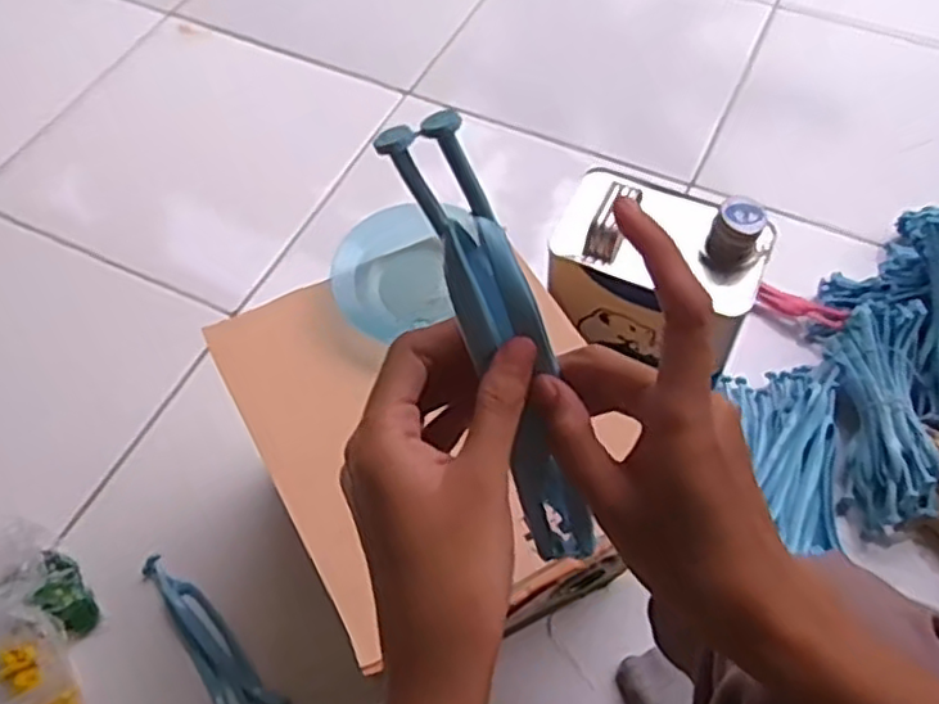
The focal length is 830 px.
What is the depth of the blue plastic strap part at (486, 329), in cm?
30.3
